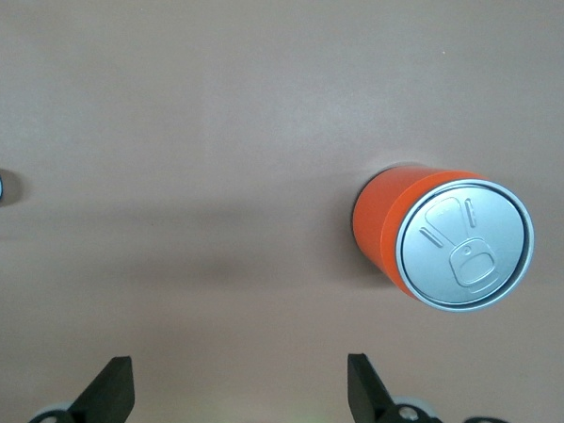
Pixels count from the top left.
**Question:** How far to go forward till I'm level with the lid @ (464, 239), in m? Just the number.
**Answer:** 0.272

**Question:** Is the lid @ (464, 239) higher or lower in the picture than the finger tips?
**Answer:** higher

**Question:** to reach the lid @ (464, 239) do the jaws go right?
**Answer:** yep

